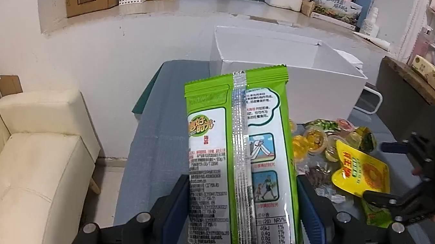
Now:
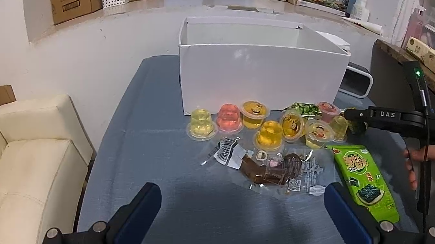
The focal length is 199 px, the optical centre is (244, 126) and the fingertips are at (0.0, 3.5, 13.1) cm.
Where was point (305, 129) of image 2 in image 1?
[327, 143]
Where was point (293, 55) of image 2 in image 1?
[319, 76]
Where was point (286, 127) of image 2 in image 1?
[310, 141]
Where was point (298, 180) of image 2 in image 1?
[322, 189]
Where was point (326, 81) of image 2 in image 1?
[344, 100]
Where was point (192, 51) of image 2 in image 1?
[234, 66]
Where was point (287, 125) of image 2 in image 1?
[311, 139]
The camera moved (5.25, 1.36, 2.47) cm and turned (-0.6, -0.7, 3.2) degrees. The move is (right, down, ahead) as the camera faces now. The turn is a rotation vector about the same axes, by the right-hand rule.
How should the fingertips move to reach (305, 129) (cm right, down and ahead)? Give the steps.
In image 1: (327, 143)
Lens distortion: too large to triangulate
Depth by eye ≈ 27.9 cm
Right of the camera ≈ 8.9 cm
Down from the camera ≈ 0.4 cm
Offset = (right, down, depth) - fingertips = (8.9, 0.4, 27.9) - (0.0, 3.5, 13.1) = (8.9, -3.1, 14.8) cm
Between the fingers? no
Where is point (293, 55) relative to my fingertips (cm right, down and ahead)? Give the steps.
In image 1: (319, 76)
Lens distortion: too large to triangulate
Depth by eye ≈ 27.7 cm
Right of the camera ≈ 7.5 cm
Down from the camera ≈ -10.7 cm
Offset = (right, down, depth) - fingertips = (7.5, -10.7, 27.7) - (0.0, 3.5, 13.1) = (7.5, -14.2, 14.6) cm
Between the fingers? no
